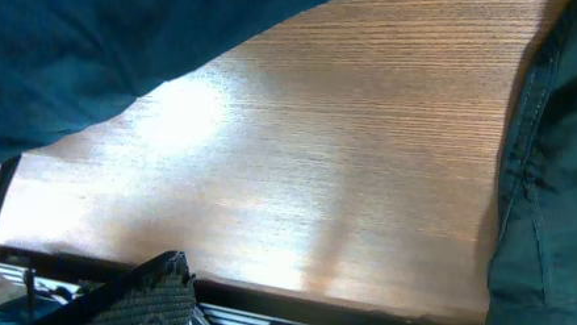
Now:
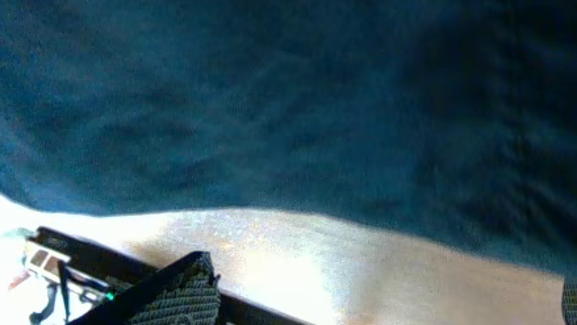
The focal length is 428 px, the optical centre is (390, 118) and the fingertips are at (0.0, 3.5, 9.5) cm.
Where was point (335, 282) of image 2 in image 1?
[299, 234]
